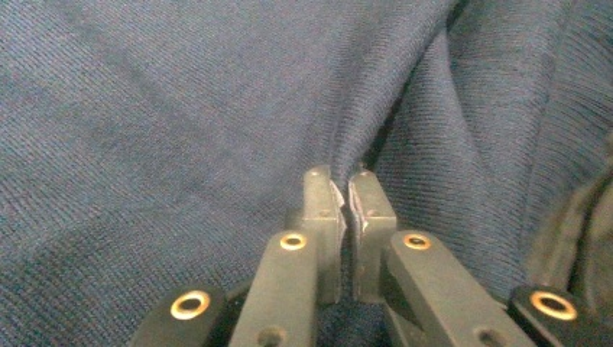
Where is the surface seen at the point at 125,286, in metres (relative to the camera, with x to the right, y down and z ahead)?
(-0.054, 0.034, 0.093)

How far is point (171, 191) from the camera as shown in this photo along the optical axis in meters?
0.128

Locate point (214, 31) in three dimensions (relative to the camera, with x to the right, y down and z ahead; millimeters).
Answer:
(-52, -79, 174)

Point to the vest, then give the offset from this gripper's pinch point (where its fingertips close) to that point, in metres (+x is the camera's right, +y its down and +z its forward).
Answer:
[179, 109], offset (-0.071, -0.039, 0.038)

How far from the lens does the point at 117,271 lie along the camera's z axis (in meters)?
0.094

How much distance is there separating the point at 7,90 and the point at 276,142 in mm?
112

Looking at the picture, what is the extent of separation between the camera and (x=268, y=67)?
171 millimetres

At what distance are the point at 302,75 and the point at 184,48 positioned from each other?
0.213 ft

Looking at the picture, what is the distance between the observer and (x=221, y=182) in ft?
0.456

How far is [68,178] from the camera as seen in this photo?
110mm

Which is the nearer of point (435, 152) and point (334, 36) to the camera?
point (435, 152)

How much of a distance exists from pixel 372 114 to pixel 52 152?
0.402 ft

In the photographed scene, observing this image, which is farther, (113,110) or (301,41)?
(301,41)

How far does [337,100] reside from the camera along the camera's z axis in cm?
15.9

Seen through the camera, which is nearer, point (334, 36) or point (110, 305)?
point (110, 305)

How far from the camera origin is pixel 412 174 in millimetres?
125

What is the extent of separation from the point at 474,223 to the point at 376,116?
0.181 feet

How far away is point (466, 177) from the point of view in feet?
0.358
